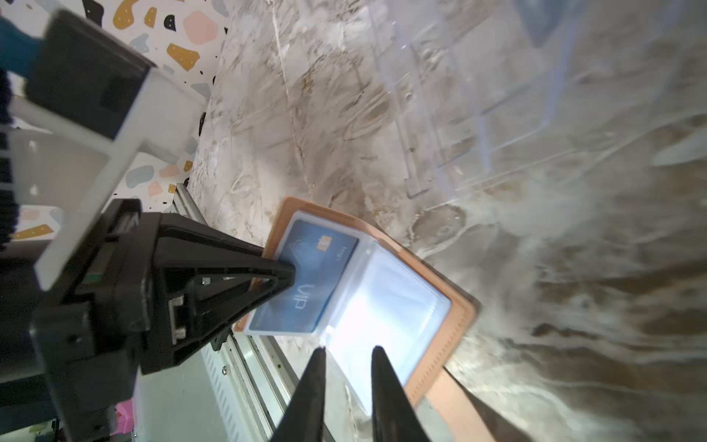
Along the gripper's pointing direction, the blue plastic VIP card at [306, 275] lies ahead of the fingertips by 84 mm.
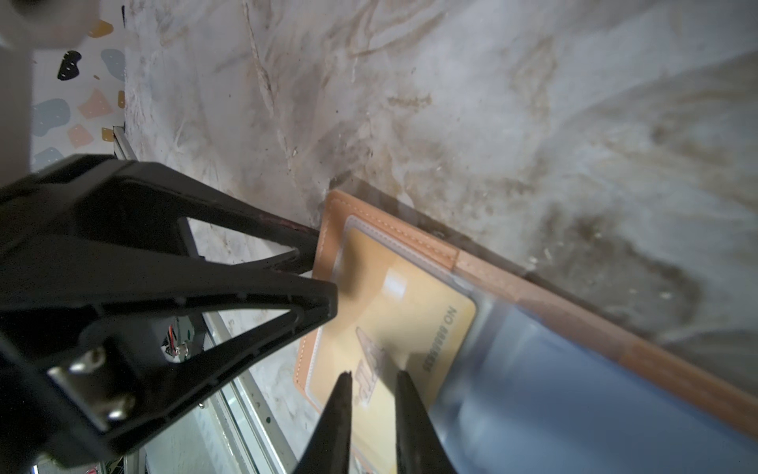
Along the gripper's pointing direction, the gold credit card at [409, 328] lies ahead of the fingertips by 8 mm.
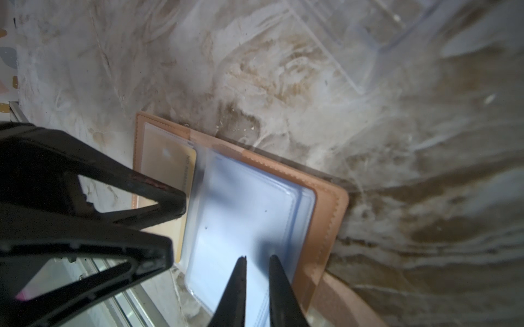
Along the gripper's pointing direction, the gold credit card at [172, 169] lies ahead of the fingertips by 55 mm.
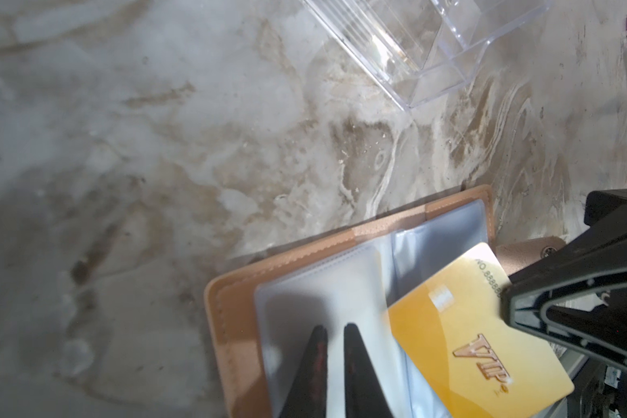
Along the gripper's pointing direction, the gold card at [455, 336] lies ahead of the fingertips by 17 mm.
